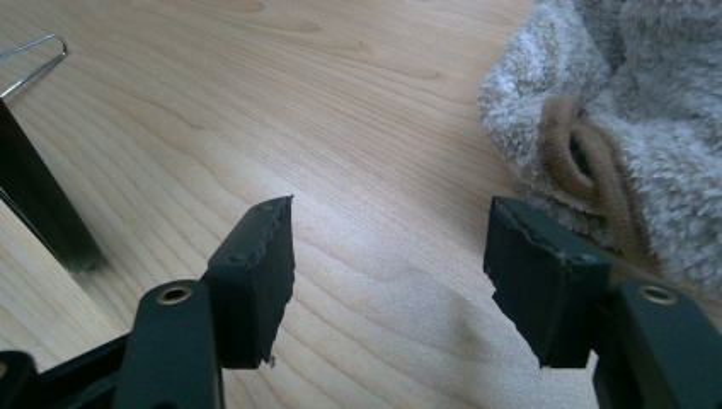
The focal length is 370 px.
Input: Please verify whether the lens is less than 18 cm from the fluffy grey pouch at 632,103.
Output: yes
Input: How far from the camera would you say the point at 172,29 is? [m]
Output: approximately 0.243 m
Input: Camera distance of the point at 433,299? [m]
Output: approximately 0.136 m
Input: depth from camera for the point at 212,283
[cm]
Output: approximately 6.7 cm
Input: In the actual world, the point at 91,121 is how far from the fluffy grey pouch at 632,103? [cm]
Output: approximately 26.2 cm
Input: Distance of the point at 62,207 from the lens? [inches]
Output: approximately 5.0 in
